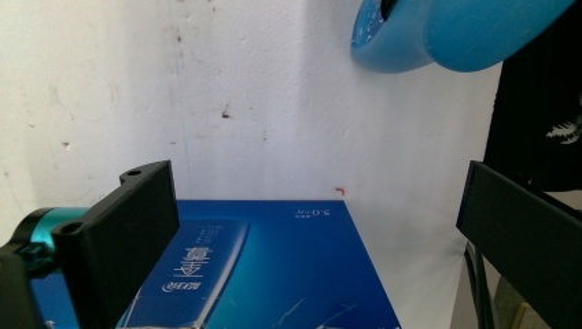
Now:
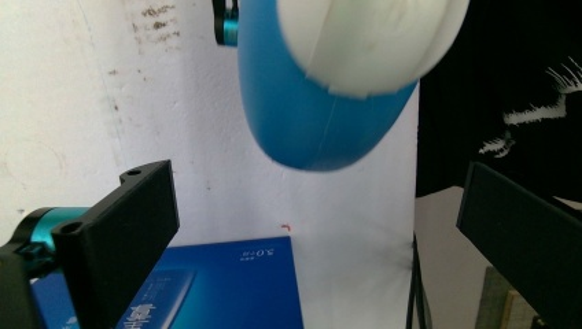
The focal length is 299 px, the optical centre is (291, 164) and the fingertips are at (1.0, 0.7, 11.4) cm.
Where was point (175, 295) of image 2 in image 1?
[231, 242]
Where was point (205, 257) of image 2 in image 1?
[256, 211]
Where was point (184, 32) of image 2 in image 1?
out of view
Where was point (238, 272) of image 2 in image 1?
[294, 228]
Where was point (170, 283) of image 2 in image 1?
[223, 230]
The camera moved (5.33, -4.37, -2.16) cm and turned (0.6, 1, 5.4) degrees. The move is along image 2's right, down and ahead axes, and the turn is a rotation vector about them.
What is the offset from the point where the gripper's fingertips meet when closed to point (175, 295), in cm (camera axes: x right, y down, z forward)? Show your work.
Match in image 1: (231, 242)
Lens distortion: small
With the camera's turn undone = (231, 242) rotated by (-0.6, -1, -5.4) degrees = (233, 251)
Disparity in x = 233 - 175 = 58 px
Pixels from centre = 233 - 291 = -58 px
Depth = (focal length * move right - pixels from centre * move ahead) / disparity = (299 * 5.33 - (-58) * (-2.16)) / 58 = (1593.67 - 125.28) / 58 = 1468.39 / 58 = 25.3 cm
Right of the camera = (x - centre x) * depth / focal length = (175 - 291) * 25.3 / 299 = -9.8 cm
Down from the camera = (y - centre y) * depth / focal length = (295 - 164) * 25.3 / 299 = 11.1 cm
From the fingertips = (right, down, depth) - fingertips = (-9.8, 11.1, 25.3) - (1.0, 0.7, 11.4) = (-10.8, 10.4, 13.9) cm
Between the fingers? no
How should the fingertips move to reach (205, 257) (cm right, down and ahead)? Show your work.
Match in image 1: (256, 211)
Lens distortion: small
With the camera's turn undone = (256, 211) rotated by (-0.6, -1, -5.4) degrees = (255, 218)
Disparity in x = 255 - 205 = 50 px
Pixels from centre = 255 - 291 = -36 px
Depth = (focal length * move right - pixels from centre * move ahead) / disparity = (299 * 5.33 - (-36) * (-2.16)) / 50 = (1593.67 - 77.76) / 50 = 1515.91 / 50 = 30.3 cm
Right of the camera = (x - centre x) * depth / focal length = (205 - 291) * 30.3 / 299 = -8.7 cm
Down from the camera = (y - centre y) * depth / focal length = (257 - 164) * 30.3 / 299 = 9.4 cm
From the fingertips = (right, down, depth) - fingertips = (-8.7, 9.4, 30.3) - (1.0, 0.7, 11.4) = (-9.7, 8.7, 18.9) cm
Between the fingers? no
